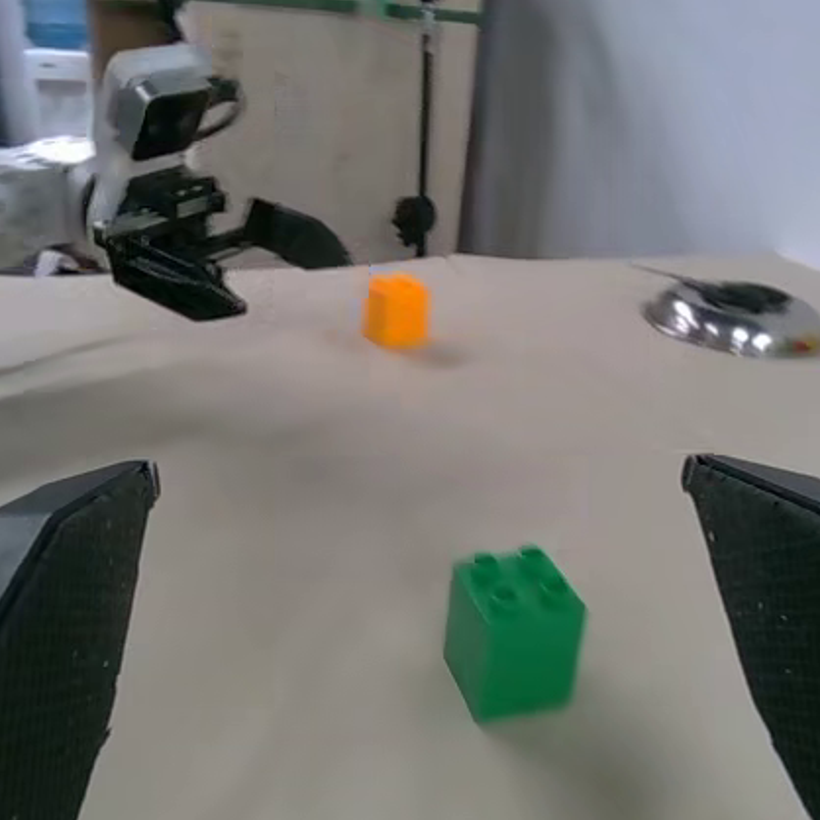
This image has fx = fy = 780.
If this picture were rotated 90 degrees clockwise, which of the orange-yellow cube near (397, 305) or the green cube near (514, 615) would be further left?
the green cube
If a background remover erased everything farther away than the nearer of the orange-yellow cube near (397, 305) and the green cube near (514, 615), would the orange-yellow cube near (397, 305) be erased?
yes
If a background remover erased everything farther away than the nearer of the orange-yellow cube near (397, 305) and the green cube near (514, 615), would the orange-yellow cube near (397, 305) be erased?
yes
